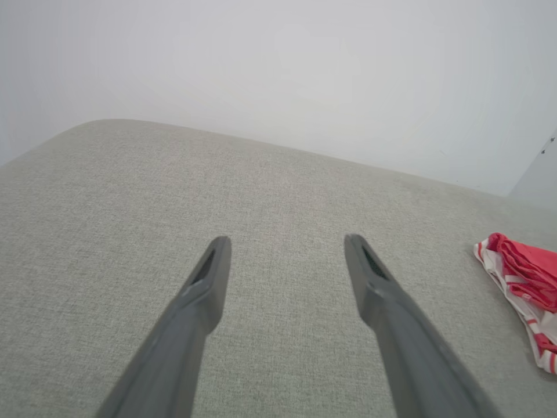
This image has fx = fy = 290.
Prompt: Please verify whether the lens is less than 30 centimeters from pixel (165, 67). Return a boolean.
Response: false

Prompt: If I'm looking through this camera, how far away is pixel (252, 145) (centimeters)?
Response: 50.6

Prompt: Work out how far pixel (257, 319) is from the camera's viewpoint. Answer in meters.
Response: 0.231

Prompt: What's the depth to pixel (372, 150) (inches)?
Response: 28.3

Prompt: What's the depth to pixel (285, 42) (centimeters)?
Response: 58.2

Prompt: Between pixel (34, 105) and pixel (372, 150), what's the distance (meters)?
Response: 0.829

